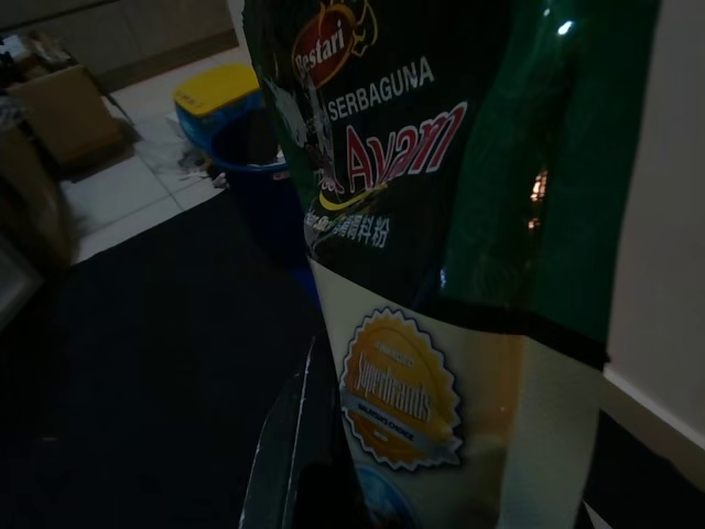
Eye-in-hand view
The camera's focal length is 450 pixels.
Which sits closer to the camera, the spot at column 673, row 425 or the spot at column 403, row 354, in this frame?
The spot at column 403, row 354

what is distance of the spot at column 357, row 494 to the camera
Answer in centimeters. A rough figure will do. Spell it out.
Seven centimetres

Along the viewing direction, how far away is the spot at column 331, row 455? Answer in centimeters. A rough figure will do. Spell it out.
Seven centimetres

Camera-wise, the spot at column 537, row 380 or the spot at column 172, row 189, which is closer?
The spot at column 537, row 380

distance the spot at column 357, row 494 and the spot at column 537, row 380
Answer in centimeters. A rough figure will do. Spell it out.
Three centimetres

